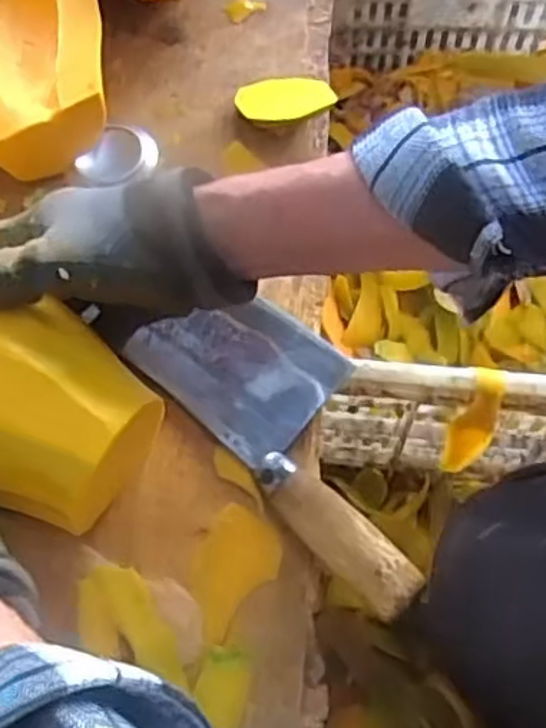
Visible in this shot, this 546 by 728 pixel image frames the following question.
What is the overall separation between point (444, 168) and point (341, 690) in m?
0.513

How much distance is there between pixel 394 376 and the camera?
532 mm

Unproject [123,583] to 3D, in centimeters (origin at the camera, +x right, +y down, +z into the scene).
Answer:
(-7.7, 11.1, 41.9)

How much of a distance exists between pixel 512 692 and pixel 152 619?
16.7 cm

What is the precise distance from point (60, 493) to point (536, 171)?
24.2 cm

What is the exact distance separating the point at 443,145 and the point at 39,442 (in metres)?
0.217

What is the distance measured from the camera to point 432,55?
95.1cm

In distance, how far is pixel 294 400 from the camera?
460 millimetres

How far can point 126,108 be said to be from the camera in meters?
0.541

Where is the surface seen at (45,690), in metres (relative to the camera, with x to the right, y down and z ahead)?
(-0.075, 0.106, 0.268)

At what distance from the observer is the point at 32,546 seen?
1.366 ft

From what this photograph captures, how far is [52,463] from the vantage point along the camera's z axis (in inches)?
14.41

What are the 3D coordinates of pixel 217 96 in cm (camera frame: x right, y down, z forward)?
(-4.0, -18.8, 55.9)

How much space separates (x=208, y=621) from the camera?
0.417m

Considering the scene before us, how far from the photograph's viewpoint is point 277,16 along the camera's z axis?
0.589 meters

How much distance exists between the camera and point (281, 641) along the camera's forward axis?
0.418 meters
